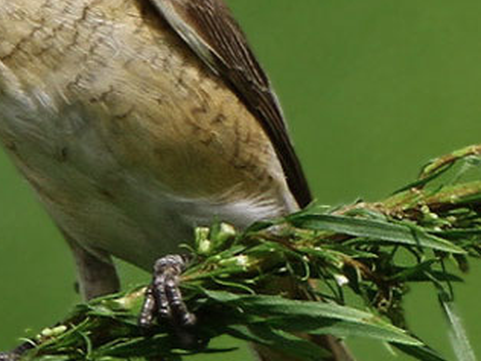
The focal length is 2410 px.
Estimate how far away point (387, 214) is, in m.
0.371
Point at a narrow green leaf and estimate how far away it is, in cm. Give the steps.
Position in the image: (314, 317)
Edge pixels: (203, 294), (419, 341)
Size in the image = √((419 − 203)² + (341 − 294)²) = 221 px
Physical size ≈ 3.3 cm
Depth = focal length × physical size ÷ size in the image = 2410 × 3.3 ÷ 221 = 36.0 cm
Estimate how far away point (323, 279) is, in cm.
38.4
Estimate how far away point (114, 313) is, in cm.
37.8
